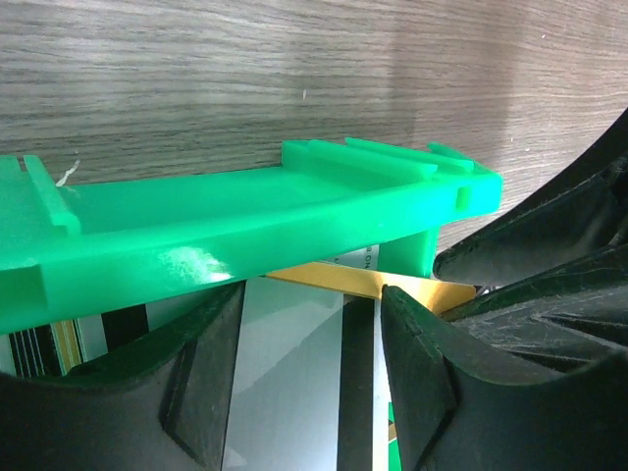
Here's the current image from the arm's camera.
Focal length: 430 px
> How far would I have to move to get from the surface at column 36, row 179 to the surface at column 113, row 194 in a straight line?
29 mm.
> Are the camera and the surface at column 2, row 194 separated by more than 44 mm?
Yes.
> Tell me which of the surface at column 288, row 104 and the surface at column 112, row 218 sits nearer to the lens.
The surface at column 112, row 218.
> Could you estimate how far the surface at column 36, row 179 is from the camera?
84 mm.
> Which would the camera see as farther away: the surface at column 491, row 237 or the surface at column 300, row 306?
The surface at column 491, row 237.
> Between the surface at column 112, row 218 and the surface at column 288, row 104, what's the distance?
83 mm.
